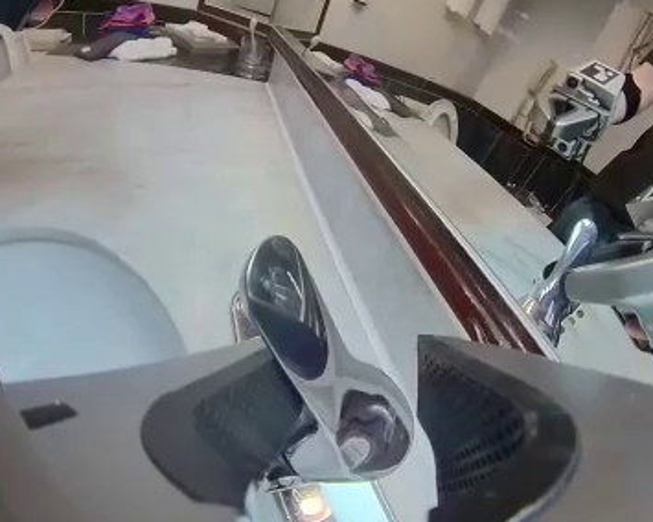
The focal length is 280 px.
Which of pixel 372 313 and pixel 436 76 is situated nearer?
pixel 372 313

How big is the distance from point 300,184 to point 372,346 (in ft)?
0.803

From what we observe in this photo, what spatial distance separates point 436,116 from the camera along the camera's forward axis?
124.0cm

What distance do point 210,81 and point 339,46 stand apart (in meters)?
0.858

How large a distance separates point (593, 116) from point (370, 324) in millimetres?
410

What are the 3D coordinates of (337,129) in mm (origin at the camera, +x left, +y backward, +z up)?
(-10, -294, 150)

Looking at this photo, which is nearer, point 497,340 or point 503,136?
point 497,340

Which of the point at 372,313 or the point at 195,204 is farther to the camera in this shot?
the point at 195,204

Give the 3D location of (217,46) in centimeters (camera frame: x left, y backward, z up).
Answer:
(36.4, -67.5, 63.9)

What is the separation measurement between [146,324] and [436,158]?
0.725m

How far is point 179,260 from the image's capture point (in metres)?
0.255

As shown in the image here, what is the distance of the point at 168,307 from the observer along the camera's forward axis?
0.226 metres

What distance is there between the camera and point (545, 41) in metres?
0.924

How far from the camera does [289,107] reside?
0.469 m

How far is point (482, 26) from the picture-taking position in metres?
0.986

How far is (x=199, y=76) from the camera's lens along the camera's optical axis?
21.81 inches

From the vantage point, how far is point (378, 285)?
9.92 inches
